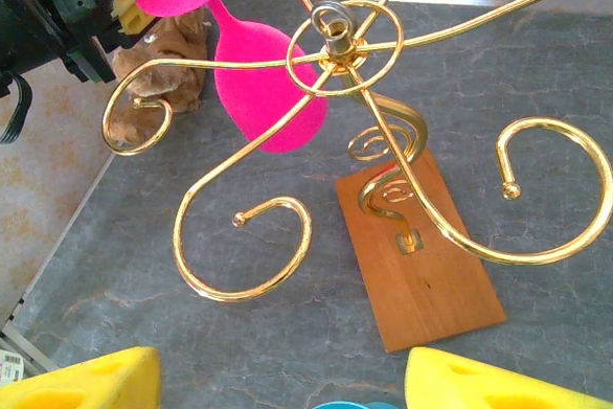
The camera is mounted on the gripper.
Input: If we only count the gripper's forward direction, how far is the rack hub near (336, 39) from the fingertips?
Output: around 13.8 centimeters
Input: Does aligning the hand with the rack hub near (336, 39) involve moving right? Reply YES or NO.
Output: YES
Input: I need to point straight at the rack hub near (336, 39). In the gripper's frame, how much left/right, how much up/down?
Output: right by 2.5 centimeters and up by 6.2 centimeters
